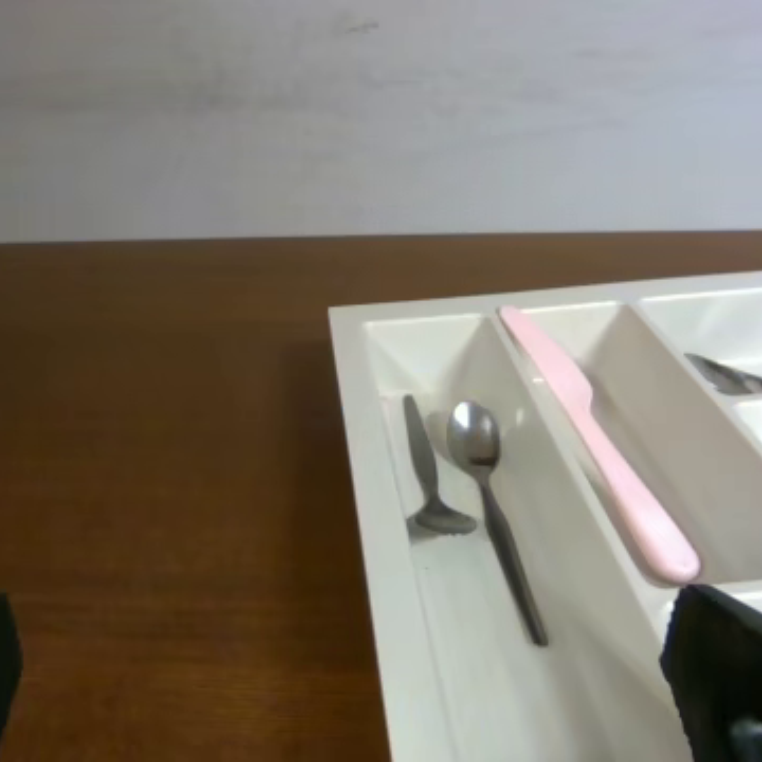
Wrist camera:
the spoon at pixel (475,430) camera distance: 37.0 cm
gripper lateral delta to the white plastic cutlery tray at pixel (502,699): 5.8 cm to the right
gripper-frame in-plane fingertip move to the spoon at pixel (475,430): 6.8 cm to the right, 11.4 cm down
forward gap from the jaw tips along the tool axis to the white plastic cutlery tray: 10.8 cm
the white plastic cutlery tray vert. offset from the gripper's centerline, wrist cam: 14.7 cm down
